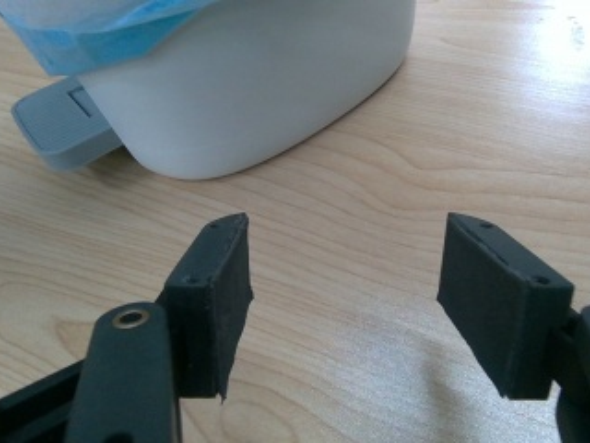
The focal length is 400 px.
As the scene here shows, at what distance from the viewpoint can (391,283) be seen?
14.2 centimetres

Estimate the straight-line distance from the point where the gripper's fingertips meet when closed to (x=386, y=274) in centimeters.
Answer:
4.0

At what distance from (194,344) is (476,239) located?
6.2 centimetres

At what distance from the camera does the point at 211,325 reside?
0.071 metres

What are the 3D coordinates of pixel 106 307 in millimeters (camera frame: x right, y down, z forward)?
(-73, 33, 157)

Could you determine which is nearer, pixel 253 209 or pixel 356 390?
pixel 356 390

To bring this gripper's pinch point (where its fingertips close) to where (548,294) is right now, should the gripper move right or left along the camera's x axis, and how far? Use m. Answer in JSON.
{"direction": "right", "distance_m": 0.031}

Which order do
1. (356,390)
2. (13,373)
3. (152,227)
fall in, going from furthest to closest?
1. (152,227)
2. (13,373)
3. (356,390)

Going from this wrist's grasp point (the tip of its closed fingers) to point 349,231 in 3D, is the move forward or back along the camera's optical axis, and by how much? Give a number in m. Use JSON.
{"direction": "forward", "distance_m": 0.047}

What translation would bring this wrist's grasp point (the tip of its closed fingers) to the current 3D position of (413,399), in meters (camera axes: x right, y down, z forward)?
(0.022, 0.044, 0.005)

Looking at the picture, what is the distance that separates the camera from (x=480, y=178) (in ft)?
0.539

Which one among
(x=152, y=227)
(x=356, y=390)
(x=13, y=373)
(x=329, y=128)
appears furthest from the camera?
(x=329, y=128)

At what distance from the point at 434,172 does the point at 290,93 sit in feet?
0.231

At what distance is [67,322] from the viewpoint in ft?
0.509

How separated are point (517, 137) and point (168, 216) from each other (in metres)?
0.160

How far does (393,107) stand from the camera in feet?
0.662

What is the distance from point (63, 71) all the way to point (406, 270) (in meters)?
0.143

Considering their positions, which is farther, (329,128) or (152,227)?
(329,128)

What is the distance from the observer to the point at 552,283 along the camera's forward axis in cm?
6.8

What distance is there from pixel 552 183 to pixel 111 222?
19.0cm

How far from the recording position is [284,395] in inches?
4.89

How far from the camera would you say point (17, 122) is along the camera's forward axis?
0.195 meters

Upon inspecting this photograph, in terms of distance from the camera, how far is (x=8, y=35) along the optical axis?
0.350m

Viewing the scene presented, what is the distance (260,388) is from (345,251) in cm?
5.8

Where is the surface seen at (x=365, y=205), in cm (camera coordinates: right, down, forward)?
(3.0, -0.6, 16.5)

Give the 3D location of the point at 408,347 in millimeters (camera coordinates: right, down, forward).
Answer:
(36, 40, 127)
